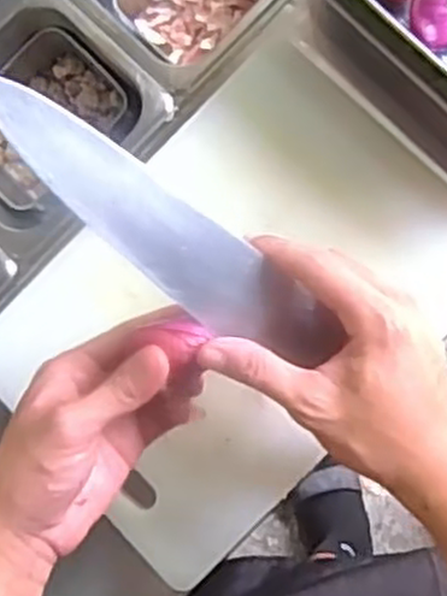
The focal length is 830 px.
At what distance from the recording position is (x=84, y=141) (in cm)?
39.8

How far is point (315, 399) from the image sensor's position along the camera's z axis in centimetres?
42.6

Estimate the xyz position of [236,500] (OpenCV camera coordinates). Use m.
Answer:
(0.009, 0.147, 0.617)

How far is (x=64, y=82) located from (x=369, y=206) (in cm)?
30.1

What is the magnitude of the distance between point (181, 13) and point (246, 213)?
0.725 feet

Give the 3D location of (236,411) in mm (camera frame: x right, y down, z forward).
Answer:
(10, 82, 614)

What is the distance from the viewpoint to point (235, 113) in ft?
2.021

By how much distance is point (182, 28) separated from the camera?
72.0 centimetres

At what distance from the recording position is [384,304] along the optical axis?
0.427m

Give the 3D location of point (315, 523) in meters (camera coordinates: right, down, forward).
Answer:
(0.143, 0.352, 1.330)

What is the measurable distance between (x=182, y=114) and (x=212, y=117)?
28 millimetres

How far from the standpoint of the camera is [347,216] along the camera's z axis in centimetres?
60.8

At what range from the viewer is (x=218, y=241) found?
0.439 m

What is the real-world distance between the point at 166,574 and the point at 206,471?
7.8cm

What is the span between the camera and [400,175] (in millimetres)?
600

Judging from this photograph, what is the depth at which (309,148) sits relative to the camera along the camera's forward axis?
0.610 meters
